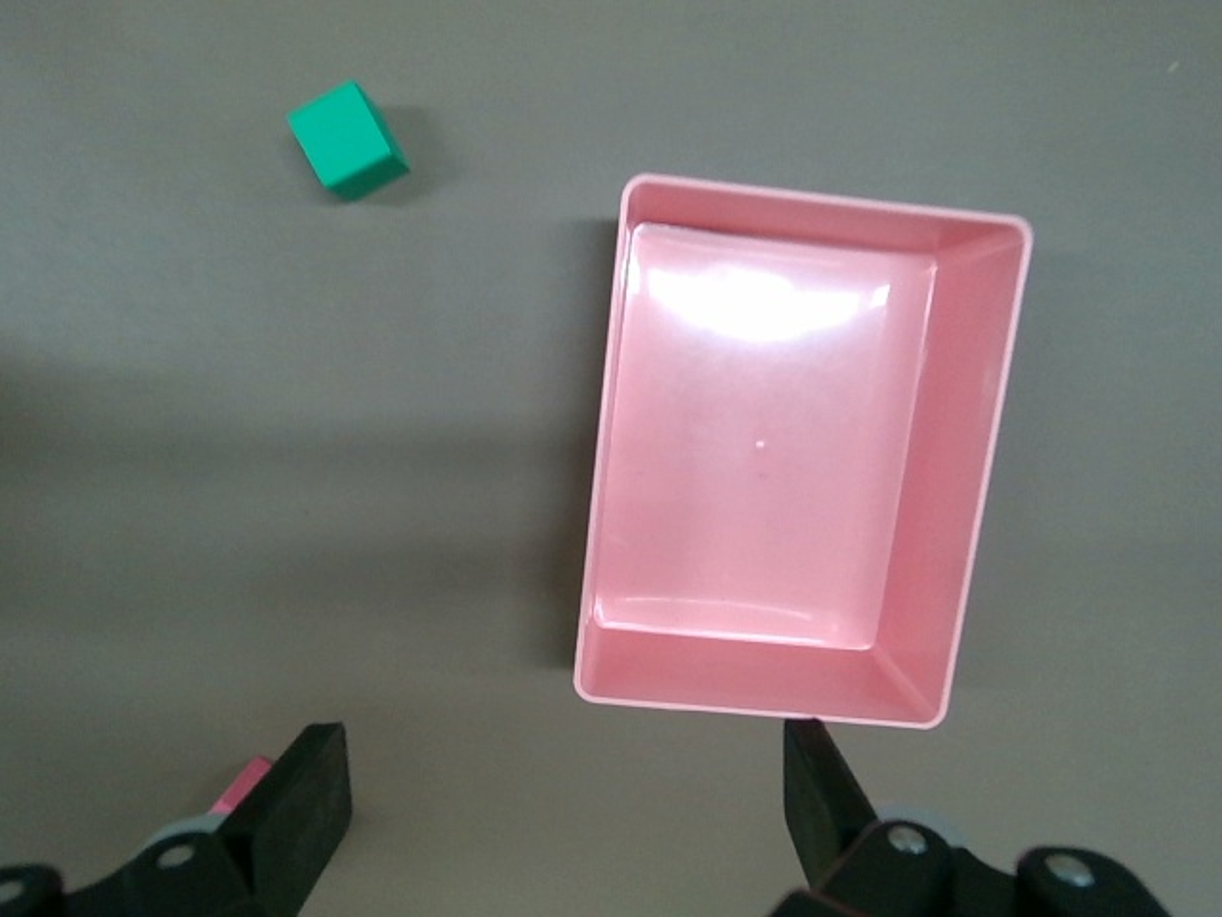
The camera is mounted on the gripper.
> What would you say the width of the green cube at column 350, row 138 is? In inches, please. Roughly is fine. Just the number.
2
